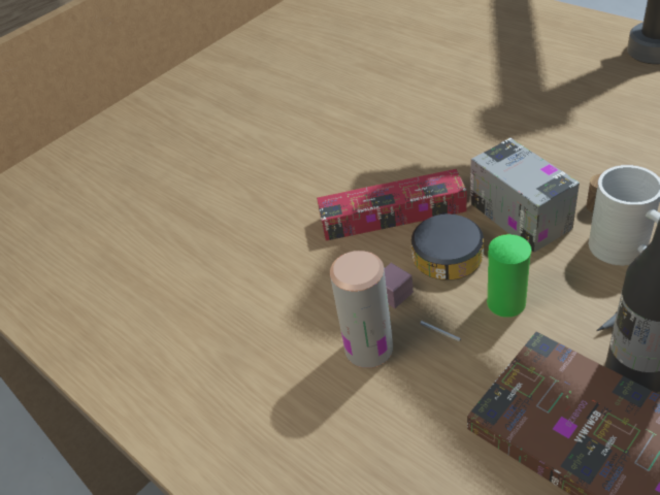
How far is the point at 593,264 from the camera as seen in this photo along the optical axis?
32.89 inches

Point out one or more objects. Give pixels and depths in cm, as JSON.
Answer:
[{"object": "box", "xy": [523, 193], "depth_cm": 82.6}, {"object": "block", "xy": [397, 285], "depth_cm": 81.0}, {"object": "can", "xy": [448, 246], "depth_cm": 83.8}]

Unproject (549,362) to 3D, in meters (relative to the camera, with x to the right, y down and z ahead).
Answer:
(0.220, 0.115, 0.720)

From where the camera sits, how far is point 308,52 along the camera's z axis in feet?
4.166

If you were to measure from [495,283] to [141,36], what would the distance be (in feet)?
2.556

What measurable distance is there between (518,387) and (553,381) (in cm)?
3.5

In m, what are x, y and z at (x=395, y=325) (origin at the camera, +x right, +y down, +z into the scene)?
(0.074, 0.088, 0.811)

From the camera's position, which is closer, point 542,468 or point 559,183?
point 542,468

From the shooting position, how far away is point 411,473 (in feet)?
2.237

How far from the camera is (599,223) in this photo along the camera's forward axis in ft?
2.658

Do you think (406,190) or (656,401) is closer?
(656,401)

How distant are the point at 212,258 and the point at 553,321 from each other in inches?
16.78

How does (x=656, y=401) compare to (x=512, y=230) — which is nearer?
(x=656, y=401)

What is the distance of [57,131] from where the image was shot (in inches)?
46.16

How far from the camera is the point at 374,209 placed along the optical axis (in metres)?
0.898

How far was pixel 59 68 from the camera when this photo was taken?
113.0 cm

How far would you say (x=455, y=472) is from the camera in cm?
67.7

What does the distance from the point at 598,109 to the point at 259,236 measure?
0.527 meters
